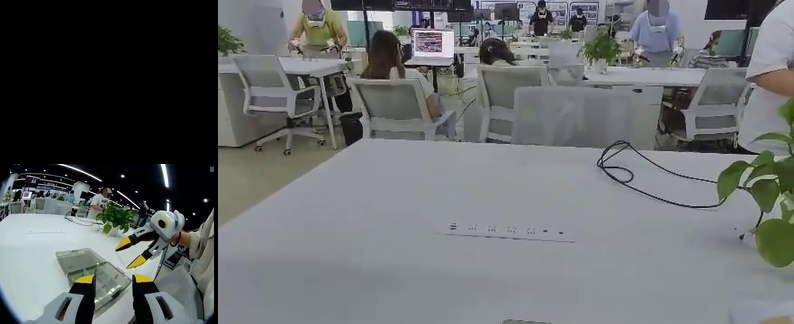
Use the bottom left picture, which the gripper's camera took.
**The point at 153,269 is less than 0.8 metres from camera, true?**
Yes

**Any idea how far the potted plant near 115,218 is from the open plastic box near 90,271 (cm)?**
I'd say 53.7 centimetres.

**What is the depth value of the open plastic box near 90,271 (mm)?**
About 246 millimetres.

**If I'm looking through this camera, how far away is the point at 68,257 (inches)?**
The depth is 10.4 inches.

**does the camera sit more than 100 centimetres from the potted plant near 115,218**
No

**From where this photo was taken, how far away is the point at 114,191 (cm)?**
Around 467.3 centimetres.

